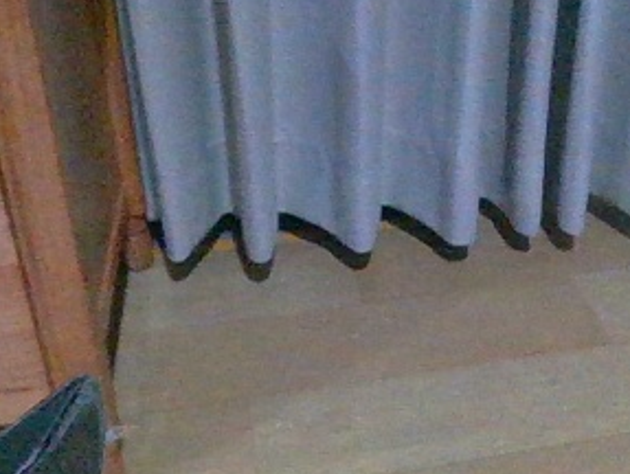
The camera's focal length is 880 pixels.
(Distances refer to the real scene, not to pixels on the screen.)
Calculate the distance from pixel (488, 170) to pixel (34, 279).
It comes to 54.4 cm.
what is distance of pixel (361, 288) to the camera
108.4 cm from the camera.
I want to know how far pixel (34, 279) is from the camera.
66.6 cm or so.
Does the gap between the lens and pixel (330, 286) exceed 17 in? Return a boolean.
true
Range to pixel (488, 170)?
Roughly 100.7 cm from the viewpoint.
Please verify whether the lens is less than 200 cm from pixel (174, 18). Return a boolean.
true
